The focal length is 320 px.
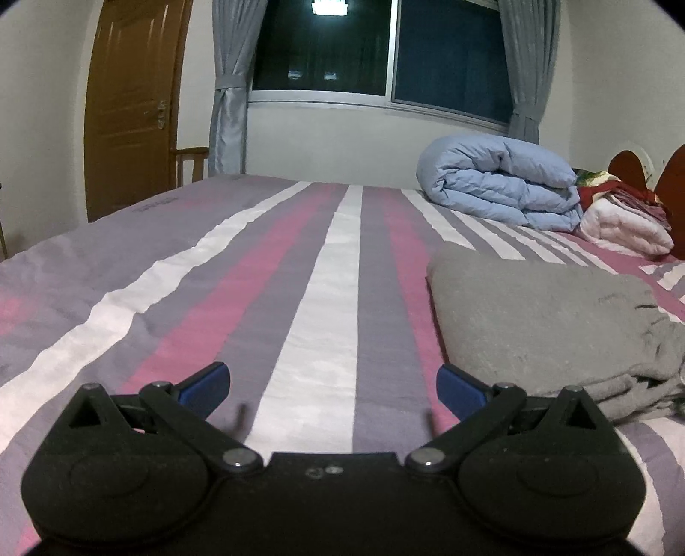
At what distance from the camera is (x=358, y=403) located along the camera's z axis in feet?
0.59

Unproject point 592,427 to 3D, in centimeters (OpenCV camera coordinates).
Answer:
(7.2, 3.9, 6.2)

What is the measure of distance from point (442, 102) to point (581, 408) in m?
1.92

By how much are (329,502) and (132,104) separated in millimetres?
2219

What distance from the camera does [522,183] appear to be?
2.670 feet

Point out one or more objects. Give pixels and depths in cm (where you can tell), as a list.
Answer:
- grey pants (544, 317)
- wooden door (133, 103): 142.6 cm
- folded light-blue duvet (501, 188): 82.4 cm

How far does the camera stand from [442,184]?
33.61 inches

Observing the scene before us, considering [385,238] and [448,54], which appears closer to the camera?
[385,238]

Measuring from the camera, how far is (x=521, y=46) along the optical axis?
1.19 meters

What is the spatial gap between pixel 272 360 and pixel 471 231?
1.871 feet

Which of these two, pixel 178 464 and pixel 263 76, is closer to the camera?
pixel 178 464

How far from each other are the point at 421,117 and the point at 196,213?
4.793 feet

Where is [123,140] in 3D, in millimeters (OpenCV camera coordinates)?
(-1337, -952, 1523)

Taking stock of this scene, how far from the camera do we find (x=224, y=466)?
55mm

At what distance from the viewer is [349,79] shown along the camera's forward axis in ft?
4.95

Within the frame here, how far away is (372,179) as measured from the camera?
1.68 m

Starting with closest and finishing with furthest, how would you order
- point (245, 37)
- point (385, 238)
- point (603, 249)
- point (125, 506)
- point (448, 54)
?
point (125, 506)
point (385, 238)
point (603, 249)
point (245, 37)
point (448, 54)

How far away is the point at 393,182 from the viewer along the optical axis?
168.5cm
